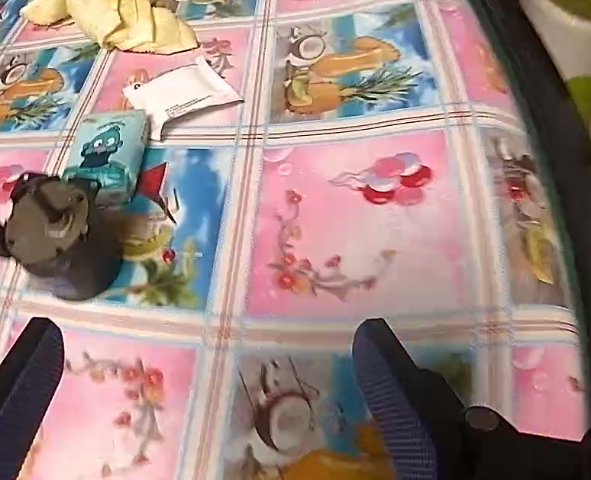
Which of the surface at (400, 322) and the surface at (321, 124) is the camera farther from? the surface at (321, 124)
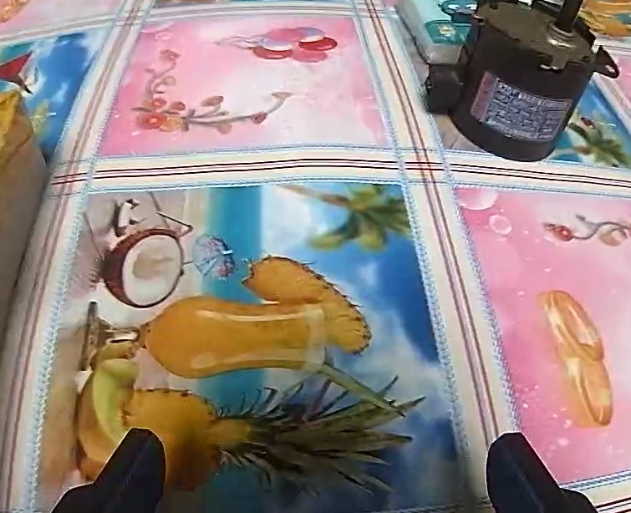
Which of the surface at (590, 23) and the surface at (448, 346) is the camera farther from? the surface at (590, 23)
